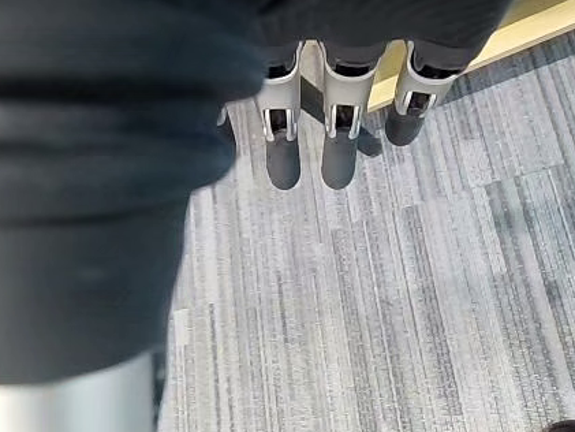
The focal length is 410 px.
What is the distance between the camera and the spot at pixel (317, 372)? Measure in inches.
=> It's roughly 25.5 inches from the lens.
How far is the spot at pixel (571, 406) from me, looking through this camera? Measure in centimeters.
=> Roughly 46.5 centimeters from the viewpoint.
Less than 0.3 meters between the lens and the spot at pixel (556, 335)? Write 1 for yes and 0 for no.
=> 0
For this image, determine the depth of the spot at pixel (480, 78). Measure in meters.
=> It's 0.565 meters away.
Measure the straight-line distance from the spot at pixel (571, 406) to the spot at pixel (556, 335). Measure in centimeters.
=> 7.9 centimeters
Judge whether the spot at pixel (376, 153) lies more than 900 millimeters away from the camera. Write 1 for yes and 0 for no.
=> 0
